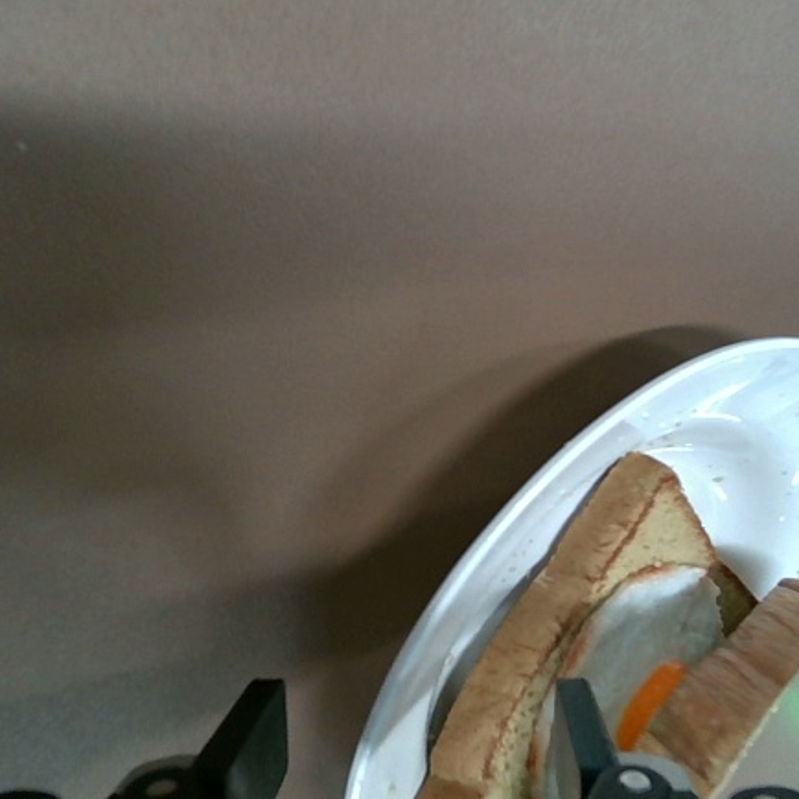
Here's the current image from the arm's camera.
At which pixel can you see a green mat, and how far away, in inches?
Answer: Green mat not found
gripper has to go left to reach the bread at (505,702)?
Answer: No
